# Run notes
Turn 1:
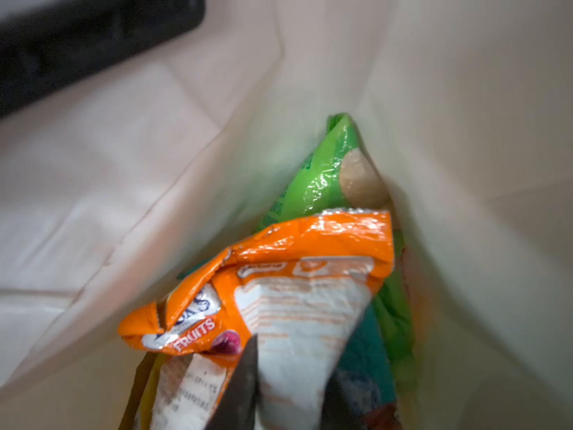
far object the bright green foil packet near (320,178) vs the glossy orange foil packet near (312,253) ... The bright green foil packet.
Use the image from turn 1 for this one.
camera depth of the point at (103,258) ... 3 inches.
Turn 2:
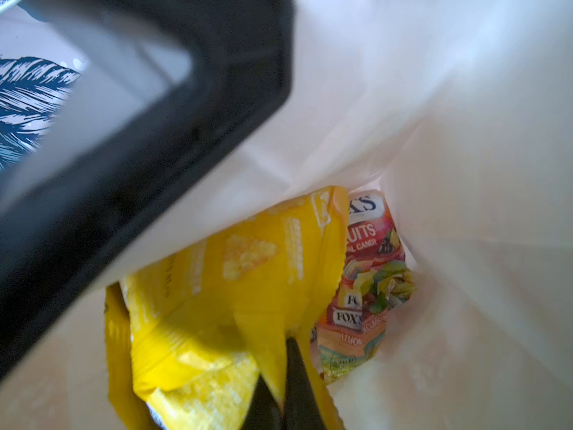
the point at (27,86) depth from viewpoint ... 15 inches.
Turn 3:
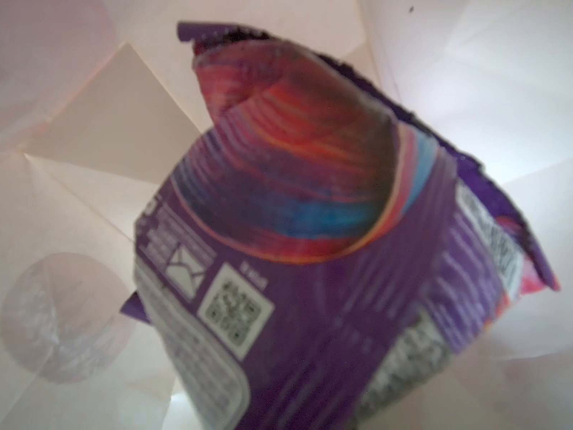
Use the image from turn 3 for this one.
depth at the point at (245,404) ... 2 inches.
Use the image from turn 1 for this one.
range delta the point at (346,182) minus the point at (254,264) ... 2 inches.
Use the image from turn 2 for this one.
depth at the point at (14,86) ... 15 inches.
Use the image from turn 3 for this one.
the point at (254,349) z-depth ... 2 inches.
